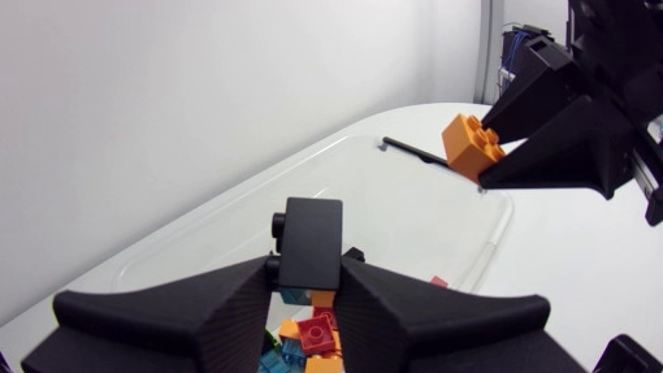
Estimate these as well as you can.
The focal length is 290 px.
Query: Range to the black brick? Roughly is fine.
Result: 0.10 m.
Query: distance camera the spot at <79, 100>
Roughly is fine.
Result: 0.29 m.
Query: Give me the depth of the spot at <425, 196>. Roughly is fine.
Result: 0.28 m.
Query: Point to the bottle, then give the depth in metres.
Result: The camera can't see the bottle from here.
